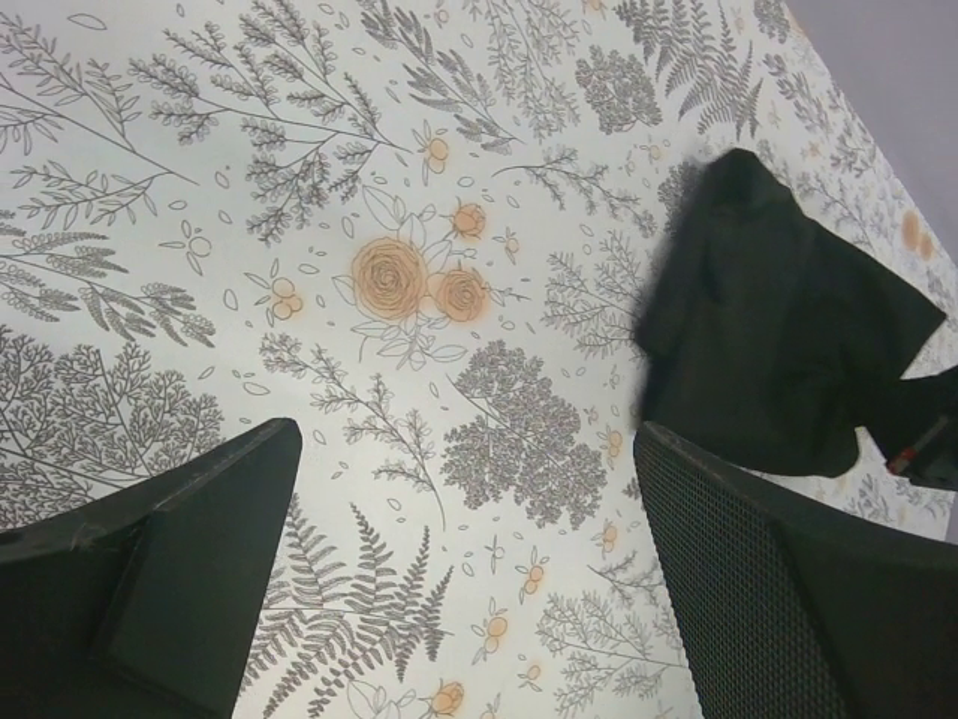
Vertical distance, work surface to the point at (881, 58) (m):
0.026
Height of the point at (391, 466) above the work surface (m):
0.000
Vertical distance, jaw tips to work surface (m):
0.133
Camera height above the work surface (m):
0.260
